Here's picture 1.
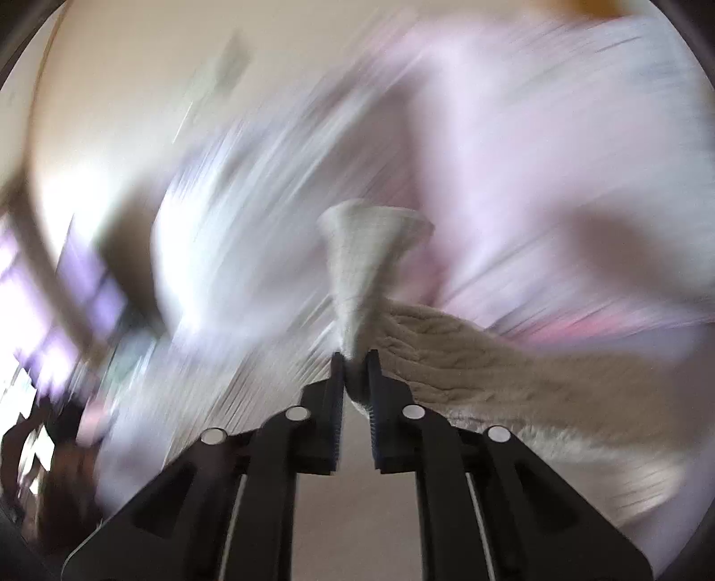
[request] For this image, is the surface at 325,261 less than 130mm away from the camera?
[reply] No
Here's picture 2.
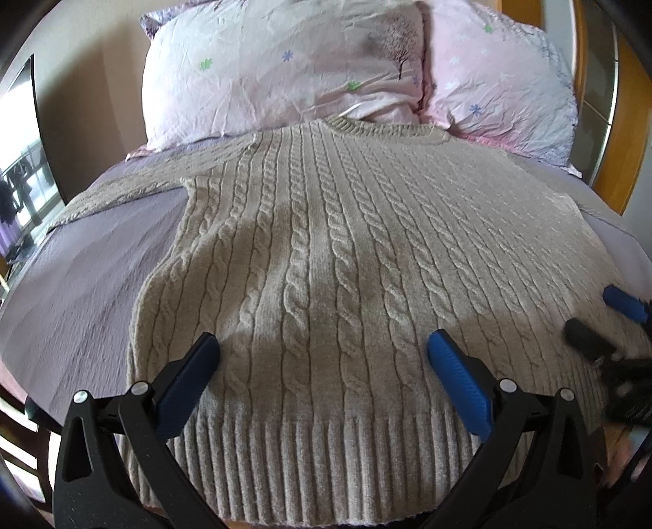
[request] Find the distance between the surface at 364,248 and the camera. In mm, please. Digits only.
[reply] 154
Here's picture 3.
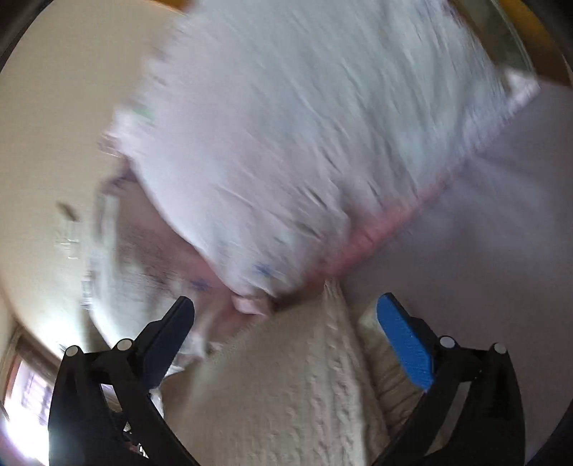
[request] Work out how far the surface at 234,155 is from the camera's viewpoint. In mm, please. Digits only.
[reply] 156
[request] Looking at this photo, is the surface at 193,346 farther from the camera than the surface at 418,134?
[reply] Yes
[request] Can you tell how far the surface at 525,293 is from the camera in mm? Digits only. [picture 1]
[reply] 216
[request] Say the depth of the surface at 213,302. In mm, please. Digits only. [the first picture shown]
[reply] 325
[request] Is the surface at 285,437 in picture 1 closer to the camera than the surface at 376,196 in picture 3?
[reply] Yes
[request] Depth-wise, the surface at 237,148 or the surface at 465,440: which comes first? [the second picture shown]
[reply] surface at 465,440
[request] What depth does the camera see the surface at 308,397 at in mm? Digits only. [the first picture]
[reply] 90
